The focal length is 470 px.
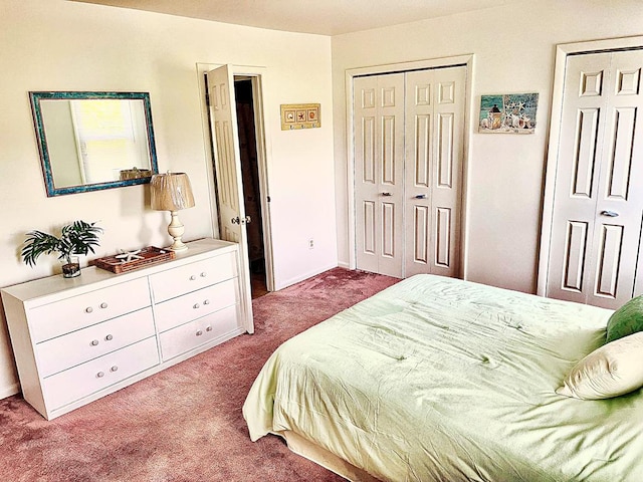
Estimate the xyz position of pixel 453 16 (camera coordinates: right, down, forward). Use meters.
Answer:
(1.08, -1.84, 3.87)

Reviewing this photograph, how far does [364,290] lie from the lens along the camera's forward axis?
14.9 feet

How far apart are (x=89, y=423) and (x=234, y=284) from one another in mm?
1351

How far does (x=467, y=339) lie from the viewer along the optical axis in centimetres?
229

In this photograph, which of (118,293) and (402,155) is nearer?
(118,293)

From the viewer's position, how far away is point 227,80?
336 cm

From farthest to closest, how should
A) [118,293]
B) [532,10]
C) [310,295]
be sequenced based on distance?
[310,295], [532,10], [118,293]

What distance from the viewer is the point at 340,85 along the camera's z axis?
4770mm

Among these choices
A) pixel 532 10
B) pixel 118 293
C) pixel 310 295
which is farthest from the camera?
pixel 310 295

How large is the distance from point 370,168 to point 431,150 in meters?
0.70

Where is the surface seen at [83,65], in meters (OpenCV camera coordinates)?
(-1.54, -1.14, 3.06)

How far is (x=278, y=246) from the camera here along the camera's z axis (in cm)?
458

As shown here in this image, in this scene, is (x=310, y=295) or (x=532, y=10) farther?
(x=310, y=295)

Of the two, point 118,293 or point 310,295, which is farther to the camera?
point 310,295

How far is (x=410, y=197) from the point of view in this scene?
14.8 ft

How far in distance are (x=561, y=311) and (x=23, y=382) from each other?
315 cm

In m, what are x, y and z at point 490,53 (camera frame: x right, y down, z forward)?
(1.34, -1.48, 3.74)

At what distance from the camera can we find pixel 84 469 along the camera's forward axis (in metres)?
2.31

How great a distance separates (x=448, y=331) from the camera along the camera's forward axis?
2.38 m

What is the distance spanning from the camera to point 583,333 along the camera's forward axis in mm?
2279

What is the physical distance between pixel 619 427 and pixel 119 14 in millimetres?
3576

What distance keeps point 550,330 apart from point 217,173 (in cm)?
272

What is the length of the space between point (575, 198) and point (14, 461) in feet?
12.9
